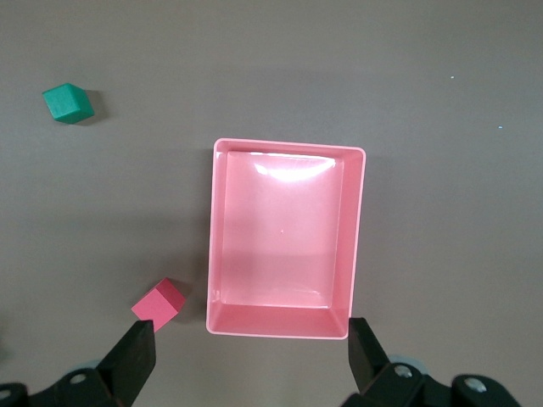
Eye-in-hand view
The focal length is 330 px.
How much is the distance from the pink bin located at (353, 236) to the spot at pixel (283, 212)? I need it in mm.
Best guess: 139 mm.
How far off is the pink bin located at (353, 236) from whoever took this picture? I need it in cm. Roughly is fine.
Close to 55 cm.
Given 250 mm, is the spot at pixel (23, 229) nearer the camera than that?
no
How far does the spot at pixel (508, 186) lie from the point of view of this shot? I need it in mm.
It's roughly 626 mm from the lens.
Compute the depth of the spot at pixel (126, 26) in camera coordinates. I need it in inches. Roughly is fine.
Close to 23 in.
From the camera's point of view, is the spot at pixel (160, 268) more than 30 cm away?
yes
